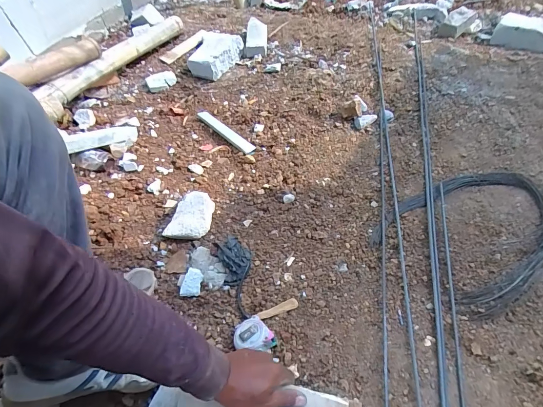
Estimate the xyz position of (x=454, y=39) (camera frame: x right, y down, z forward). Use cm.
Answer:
(70.8, -63.2, 120.0)

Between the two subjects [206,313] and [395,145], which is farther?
[395,145]

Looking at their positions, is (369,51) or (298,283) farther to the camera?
(369,51)

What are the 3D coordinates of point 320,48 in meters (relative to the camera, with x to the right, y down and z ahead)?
(0.193, -0.604, 1.223)

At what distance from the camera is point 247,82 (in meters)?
1.15

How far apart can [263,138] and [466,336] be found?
2.272 ft

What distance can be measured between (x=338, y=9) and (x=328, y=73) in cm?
60.5

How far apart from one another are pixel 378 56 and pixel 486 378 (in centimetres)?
101.8

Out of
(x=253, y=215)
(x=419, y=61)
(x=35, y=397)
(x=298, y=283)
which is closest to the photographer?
(x=35, y=397)

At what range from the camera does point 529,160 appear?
780mm

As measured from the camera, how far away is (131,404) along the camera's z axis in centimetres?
54.5

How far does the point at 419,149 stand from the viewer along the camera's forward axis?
84.1 cm

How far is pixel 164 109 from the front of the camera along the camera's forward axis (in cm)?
110.5

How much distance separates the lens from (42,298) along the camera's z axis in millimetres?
273

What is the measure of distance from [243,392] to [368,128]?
740 mm

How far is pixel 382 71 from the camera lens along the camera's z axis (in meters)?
1.06

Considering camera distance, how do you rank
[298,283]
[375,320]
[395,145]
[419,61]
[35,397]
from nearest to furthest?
[35,397] → [375,320] → [298,283] → [395,145] → [419,61]

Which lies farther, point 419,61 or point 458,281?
point 419,61

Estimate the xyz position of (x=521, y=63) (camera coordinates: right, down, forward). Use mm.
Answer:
(858, -482, 1061)

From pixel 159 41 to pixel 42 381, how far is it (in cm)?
130.9

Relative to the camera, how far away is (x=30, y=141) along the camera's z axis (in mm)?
324

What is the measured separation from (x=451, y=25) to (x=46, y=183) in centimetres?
145.1

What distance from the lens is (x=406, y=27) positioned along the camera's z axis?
1340mm
